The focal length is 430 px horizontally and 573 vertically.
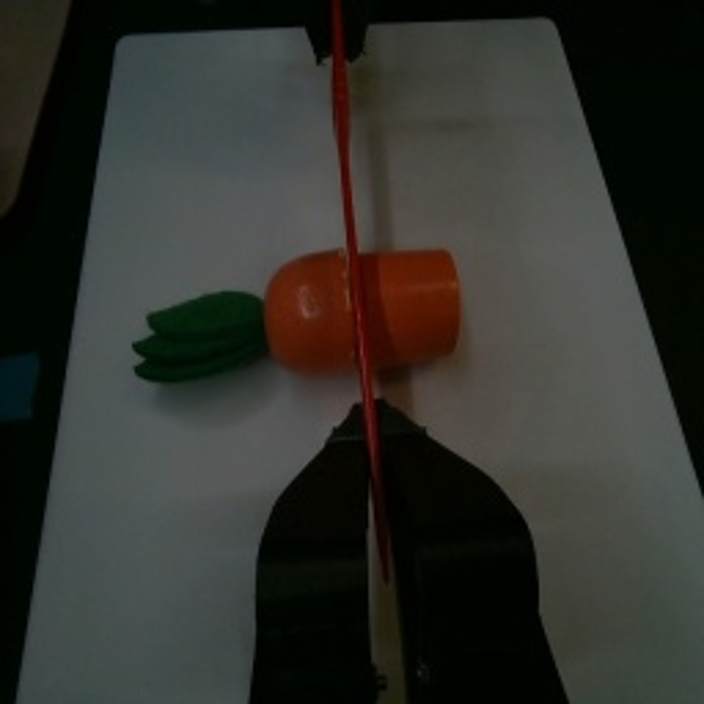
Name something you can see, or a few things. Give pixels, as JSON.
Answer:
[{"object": "carrot", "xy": [364, 306]}, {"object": "red knife", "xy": [347, 207]}]

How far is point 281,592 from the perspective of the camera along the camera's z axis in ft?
0.23

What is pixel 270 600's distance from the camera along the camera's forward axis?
0.233 ft

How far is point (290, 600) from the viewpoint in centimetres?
7.1

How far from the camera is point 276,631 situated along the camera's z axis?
0.232ft

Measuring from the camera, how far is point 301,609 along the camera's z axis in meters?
0.07

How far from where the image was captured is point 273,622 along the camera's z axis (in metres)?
0.07
